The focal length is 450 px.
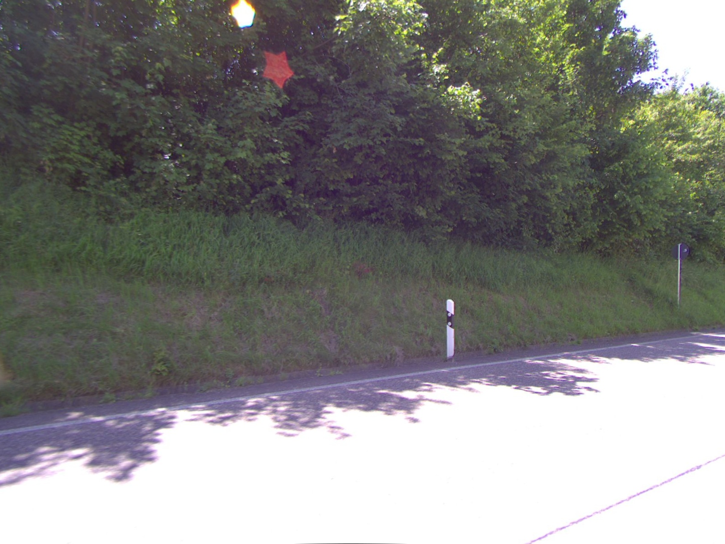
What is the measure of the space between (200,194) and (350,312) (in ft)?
12.9

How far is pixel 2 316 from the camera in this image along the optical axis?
5.46 m

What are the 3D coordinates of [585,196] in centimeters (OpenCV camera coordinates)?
(840, -271, 1702)

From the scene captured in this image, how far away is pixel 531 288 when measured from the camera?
13033 mm

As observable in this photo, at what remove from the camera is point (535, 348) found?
9.37m

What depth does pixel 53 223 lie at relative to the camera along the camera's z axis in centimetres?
727

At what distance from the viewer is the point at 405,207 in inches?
475

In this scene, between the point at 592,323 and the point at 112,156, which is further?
the point at 592,323

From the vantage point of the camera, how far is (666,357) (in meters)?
8.77

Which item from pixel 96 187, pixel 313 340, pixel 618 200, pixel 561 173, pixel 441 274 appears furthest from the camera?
pixel 618 200

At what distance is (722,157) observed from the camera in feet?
84.0

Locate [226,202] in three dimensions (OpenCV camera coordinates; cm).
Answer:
(-295, -143, 960)

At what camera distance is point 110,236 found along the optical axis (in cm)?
726

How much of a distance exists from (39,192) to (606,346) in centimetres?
1146

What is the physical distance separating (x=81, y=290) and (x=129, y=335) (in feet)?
3.36

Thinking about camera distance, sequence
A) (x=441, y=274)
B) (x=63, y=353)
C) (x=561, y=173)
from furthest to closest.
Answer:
(x=561, y=173) → (x=441, y=274) → (x=63, y=353)

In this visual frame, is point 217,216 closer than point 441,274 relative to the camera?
Yes

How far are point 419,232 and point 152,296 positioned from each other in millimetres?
7282

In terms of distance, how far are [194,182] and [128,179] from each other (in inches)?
76.9

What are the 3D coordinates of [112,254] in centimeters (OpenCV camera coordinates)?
(-400, -27, 704)

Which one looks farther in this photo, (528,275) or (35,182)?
(528,275)

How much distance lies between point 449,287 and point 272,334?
511 cm

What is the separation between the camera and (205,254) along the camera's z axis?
25.8 ft
